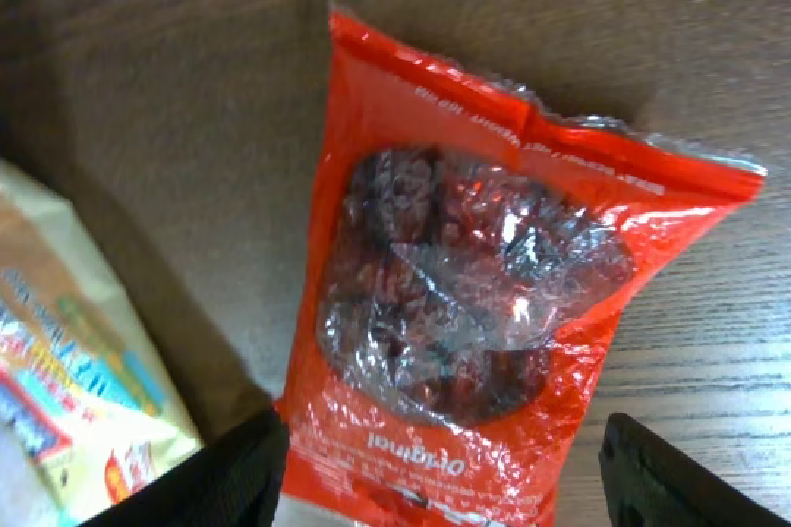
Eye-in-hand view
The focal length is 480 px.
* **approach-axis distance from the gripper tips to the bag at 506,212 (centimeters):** 3.9
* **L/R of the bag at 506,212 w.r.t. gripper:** right
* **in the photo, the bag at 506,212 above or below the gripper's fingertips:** above
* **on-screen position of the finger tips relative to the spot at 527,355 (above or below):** below
